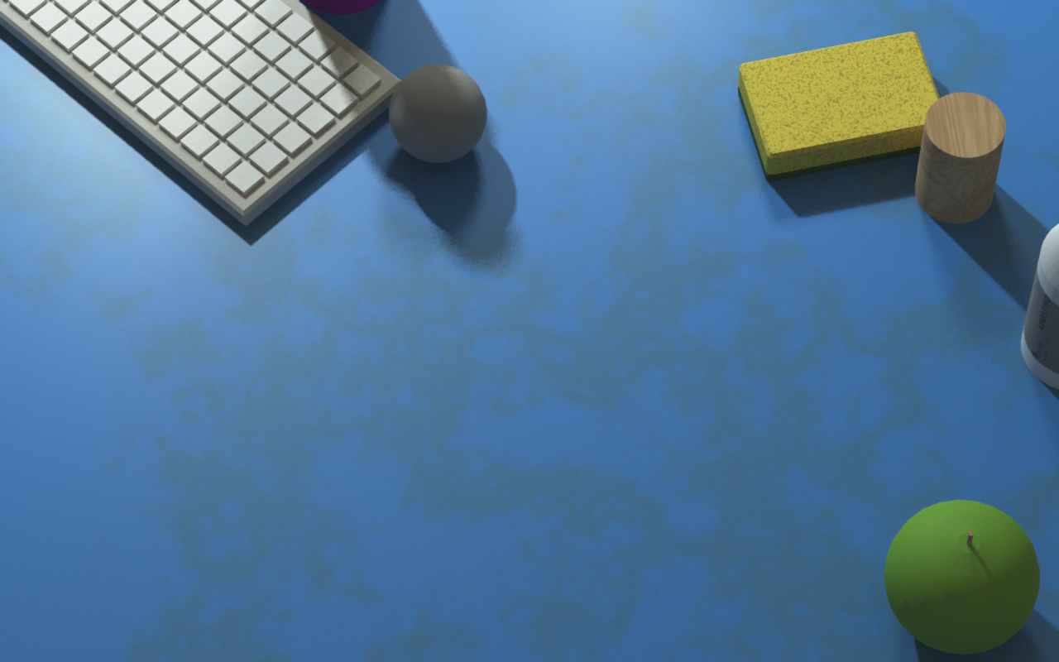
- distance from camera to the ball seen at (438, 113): 1.69 meters
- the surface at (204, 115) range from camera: 1.73 meters
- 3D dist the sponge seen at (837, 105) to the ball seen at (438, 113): 0.23 meters
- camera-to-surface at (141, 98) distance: 1.74 meters
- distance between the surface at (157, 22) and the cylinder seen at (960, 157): 0.48 meters
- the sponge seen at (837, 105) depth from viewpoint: 1.72 meters
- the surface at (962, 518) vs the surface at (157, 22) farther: the surface at (157, 22)
